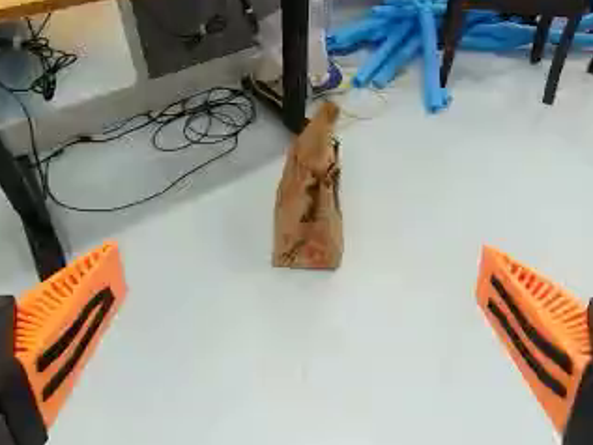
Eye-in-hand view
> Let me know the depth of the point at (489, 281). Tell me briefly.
Approximately 17.5 centimetres.
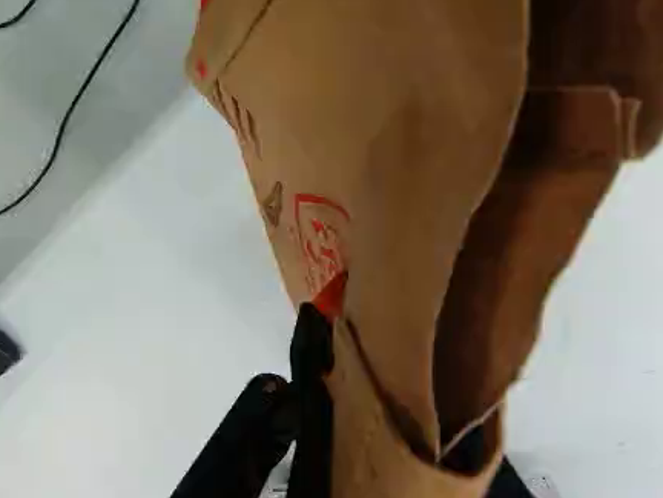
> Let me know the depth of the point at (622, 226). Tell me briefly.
Approximately 55.9 centimetres.
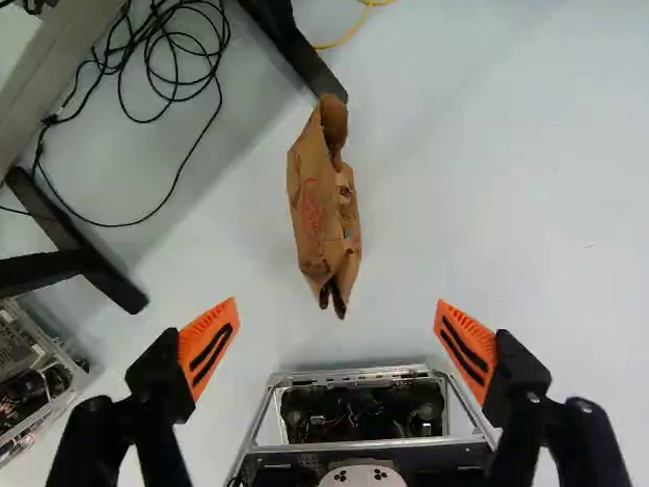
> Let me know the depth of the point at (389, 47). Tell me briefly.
Approximately 67.9 centimetres.
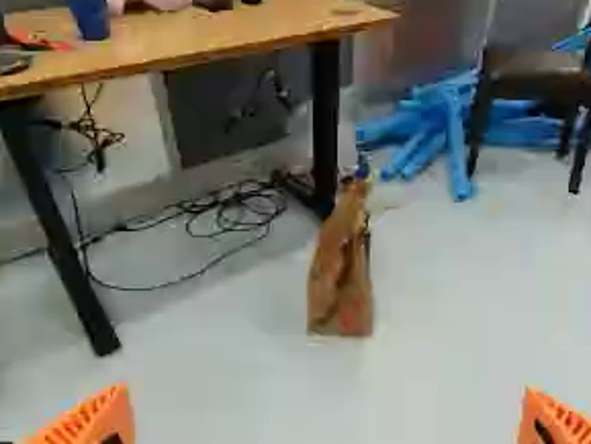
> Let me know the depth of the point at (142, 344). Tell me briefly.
Approximately 135.0 centimetres.
